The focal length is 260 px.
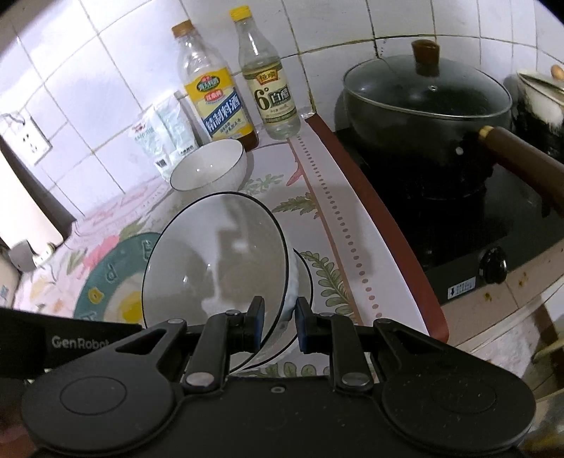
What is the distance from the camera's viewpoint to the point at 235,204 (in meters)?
0.162

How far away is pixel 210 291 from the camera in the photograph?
0.190 metres

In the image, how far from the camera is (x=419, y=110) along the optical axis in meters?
0.219

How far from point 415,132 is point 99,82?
51.3 centimetres

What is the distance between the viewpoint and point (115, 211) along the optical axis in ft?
1.605

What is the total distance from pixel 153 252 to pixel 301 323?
0.390 feet

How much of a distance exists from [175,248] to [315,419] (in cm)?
16.0

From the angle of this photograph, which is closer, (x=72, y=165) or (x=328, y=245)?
(x=328, y=245)

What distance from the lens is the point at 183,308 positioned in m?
0.177

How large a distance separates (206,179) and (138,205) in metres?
0.184

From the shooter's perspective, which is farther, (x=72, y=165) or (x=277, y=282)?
(x=72, y=165)

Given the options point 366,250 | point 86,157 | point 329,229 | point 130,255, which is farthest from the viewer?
point 86,157

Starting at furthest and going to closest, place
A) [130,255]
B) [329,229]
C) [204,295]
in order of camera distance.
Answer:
[130,255], [329,229], [204,295]

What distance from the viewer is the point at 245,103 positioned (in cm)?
43.1

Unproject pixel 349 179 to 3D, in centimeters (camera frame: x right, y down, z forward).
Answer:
(9.6, -8.7, 33.5)

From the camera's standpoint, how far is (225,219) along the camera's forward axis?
0.573 feet

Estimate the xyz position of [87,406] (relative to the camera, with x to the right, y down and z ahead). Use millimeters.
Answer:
(-42, 36, 38)

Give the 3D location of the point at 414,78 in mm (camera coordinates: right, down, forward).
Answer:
(172, -210, 248)

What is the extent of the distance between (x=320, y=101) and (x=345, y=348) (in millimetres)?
498

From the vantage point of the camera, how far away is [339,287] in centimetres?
25.2

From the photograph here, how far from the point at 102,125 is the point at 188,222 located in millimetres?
419

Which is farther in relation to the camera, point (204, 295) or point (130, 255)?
point (130, 255)

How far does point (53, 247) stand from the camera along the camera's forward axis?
1.635ft
